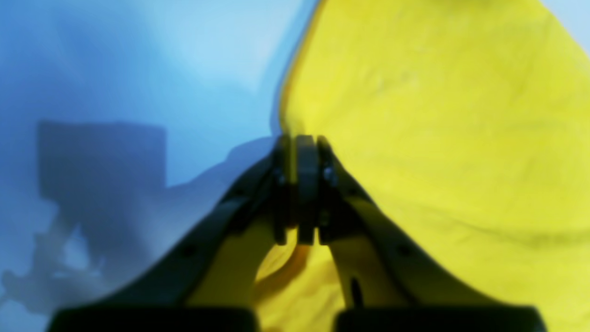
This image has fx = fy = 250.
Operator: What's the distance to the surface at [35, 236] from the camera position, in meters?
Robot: The depth is 0.121 m.
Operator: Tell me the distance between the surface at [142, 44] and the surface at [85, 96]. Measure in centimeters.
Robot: 3.6 cm or so.
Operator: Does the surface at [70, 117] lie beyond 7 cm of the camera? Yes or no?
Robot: yes
